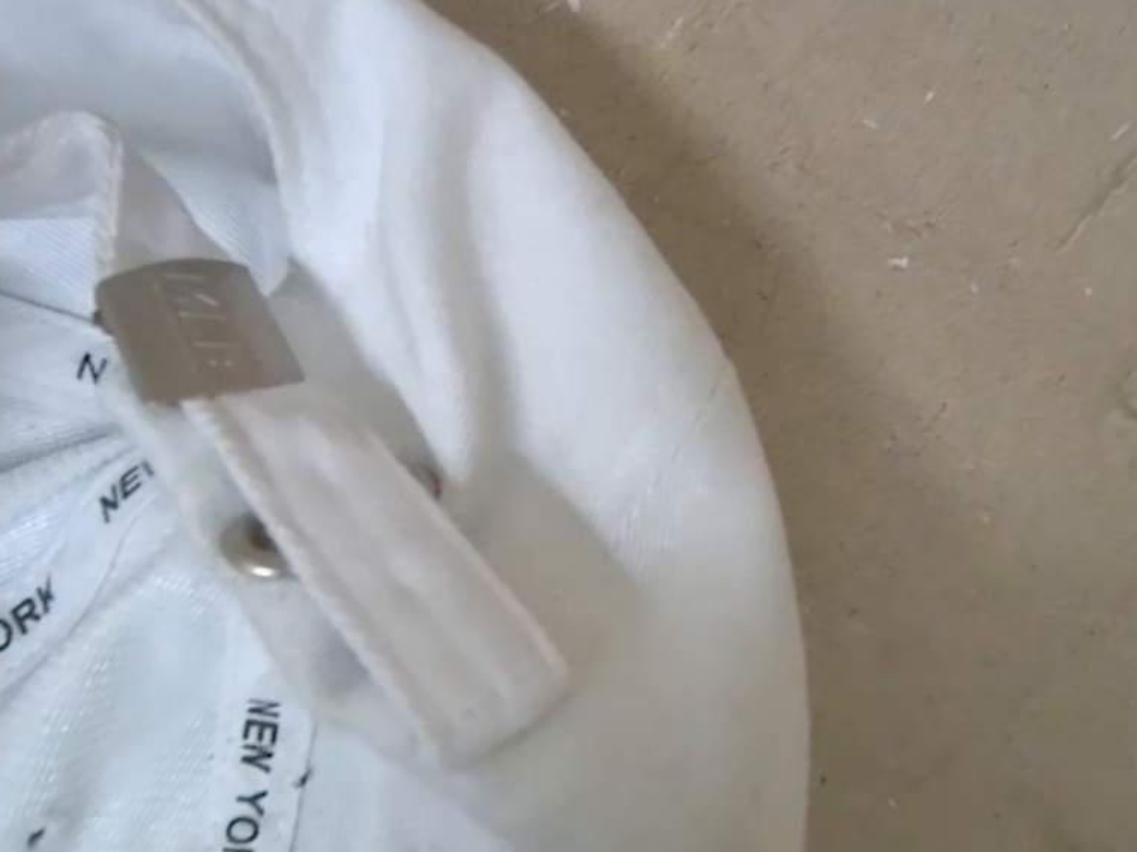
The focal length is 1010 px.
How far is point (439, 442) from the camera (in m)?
0.128
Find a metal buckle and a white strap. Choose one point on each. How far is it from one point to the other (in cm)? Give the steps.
Metal buckle: pixel (203, 331), depth ≈ 12.4 cm
White strap: pixel (383, 594), depth ≈ 10.8 cm
Difference across the image ≈ 3.8 cm
Depth difference = 12.4 - 10.8 = 1.6 cm
Distance = √(difference across the image² + depth difference²) = √(3.8² + 1.6²) = 4.1 cm
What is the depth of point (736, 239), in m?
0.190
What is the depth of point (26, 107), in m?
0.150
